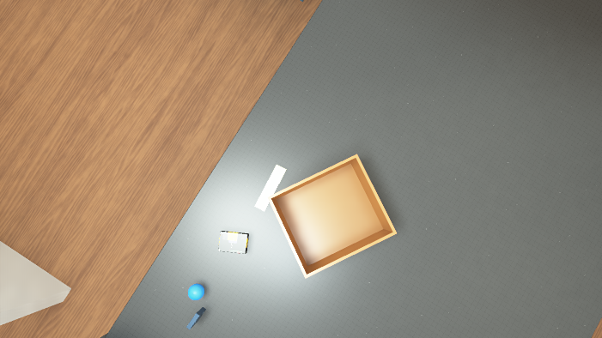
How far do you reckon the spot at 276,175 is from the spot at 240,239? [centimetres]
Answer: around 20 cm
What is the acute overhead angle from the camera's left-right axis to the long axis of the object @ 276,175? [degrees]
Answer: around 63 deg
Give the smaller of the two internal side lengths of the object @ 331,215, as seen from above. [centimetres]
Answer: around 20 cm
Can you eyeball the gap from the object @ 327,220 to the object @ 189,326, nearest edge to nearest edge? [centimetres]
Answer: around 29 cm
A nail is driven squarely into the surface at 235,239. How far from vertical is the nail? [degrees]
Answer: around 0 deg
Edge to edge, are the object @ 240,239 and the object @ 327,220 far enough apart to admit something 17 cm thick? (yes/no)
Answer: no
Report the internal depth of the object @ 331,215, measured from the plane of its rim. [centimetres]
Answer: around 12 cm
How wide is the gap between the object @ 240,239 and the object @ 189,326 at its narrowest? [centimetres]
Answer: around 16 cm
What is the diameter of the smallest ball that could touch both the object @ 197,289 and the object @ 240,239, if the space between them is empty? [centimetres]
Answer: around 10 cm
